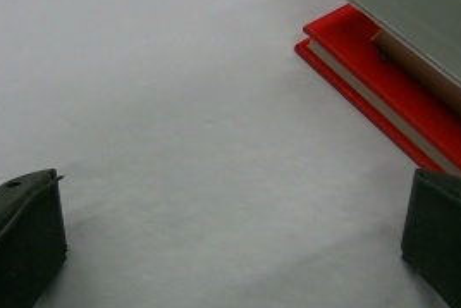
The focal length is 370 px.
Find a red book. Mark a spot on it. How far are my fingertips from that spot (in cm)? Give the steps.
Where the fingertips would meet: pixel (236, 181), depth ≈ 11.4 cm
Red book: pixel (436, 138), depth ≈ 10.3 cm
Forward = object depth - fingertip depth = 10.3 - 11.4 = -1.1 cm
Right of the fingertips ≈ 5.5 cm
Down from the fingertips ≈ -1.3 cm
Total distance = √(forward² + right² + down²) = √((-1.1)² + 5.5² + (-1.3)²) = 5.8 cm
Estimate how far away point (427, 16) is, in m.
0.088
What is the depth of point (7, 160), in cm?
11.1
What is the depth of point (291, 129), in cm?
11.7
